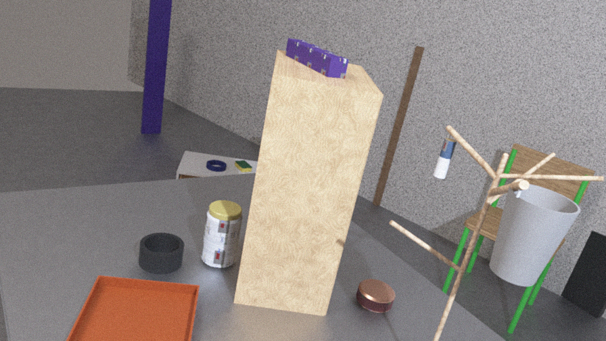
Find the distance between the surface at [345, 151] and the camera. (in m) 0.877 metres.
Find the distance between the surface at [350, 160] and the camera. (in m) 0.884 metres.
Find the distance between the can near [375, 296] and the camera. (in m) 1.061 metres.
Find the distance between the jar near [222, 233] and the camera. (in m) 1.061 metres.
